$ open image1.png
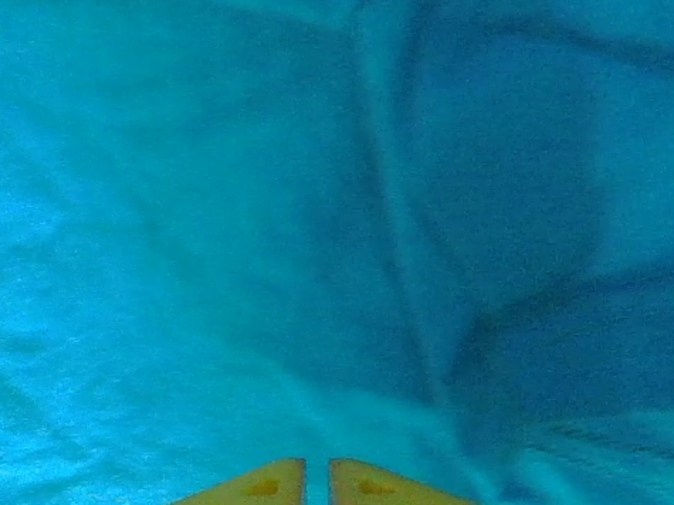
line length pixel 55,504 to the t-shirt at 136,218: 76 millimetres
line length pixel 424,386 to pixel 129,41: 88 millimetres
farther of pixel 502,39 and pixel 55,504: Pixel 55,504
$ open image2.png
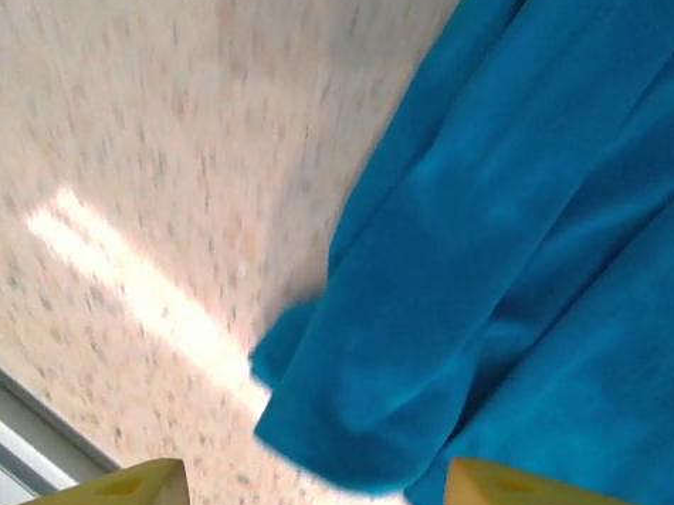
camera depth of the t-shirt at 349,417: 188 millimetres
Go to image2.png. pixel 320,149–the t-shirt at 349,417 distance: 94 millimetres
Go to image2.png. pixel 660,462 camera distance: 203 millimetres
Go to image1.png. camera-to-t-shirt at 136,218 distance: 114 millimetres
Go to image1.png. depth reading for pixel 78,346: 122 millimetres
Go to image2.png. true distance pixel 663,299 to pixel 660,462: 61 millimetres
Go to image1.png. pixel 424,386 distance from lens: 107 millimetres
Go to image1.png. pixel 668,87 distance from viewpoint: 93 millimetres
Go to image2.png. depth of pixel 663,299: 194 millimetres
